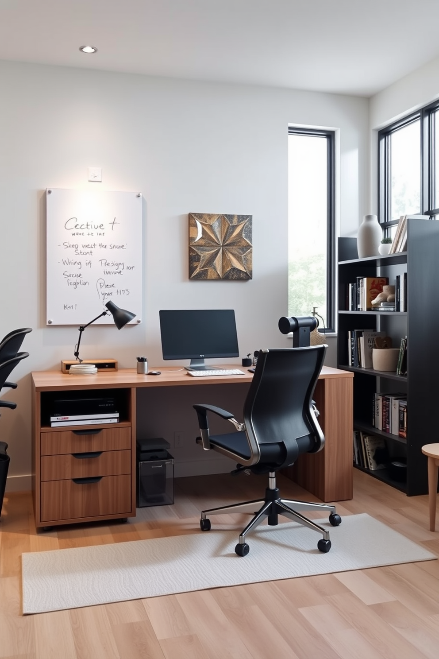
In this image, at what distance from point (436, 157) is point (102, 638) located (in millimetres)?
3416

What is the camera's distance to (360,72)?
3975mm

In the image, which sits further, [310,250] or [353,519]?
[310,250]

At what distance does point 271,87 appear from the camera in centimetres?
420

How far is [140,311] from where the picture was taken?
3.91m

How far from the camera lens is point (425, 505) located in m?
3.40

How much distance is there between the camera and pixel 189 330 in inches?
149

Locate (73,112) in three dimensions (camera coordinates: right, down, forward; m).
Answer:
(-0.94, -1.39, 3.78)

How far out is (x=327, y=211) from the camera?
14.8 feet

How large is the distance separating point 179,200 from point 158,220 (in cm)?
21

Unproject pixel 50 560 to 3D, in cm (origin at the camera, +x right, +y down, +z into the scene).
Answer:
(-77, 106, 270)

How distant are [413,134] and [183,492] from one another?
2.90m

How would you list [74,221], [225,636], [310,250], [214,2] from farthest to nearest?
[310,250], [74,221], [214,2], [225,636]

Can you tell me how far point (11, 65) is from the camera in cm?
365

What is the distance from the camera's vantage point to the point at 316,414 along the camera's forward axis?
312cm

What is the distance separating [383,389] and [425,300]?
38.8 inches

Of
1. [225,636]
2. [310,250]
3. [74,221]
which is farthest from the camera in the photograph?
[310,250]

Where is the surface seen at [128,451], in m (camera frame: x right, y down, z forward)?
(-0.50, 0.66, 3.21)

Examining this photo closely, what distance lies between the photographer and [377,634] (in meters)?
2.10

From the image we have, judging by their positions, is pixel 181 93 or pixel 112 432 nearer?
pixel 112 432

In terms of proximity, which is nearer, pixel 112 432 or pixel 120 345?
pixel 112 432

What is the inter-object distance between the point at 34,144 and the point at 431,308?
2.66m

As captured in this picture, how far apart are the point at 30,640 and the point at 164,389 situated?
2057 mm
